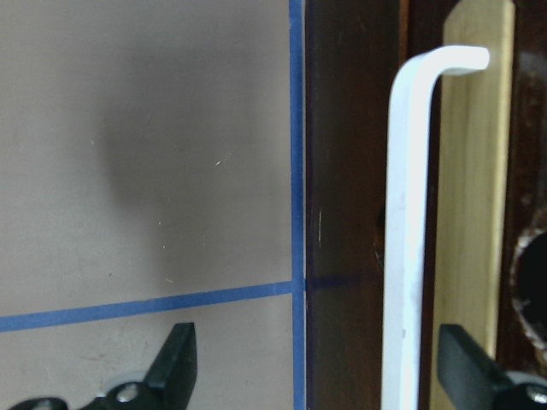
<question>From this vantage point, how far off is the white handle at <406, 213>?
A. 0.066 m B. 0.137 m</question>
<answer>B</answer>
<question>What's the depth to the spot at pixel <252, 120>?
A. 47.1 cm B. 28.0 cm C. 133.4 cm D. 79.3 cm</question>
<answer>B</answer>
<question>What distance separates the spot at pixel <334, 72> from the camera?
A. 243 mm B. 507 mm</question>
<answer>A</answer>
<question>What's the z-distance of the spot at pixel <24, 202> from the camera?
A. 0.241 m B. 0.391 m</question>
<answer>A</answer>
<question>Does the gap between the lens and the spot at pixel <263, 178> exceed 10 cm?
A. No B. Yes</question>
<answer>B</answer>
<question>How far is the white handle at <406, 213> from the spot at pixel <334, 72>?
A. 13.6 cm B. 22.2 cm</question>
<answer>A</answer>
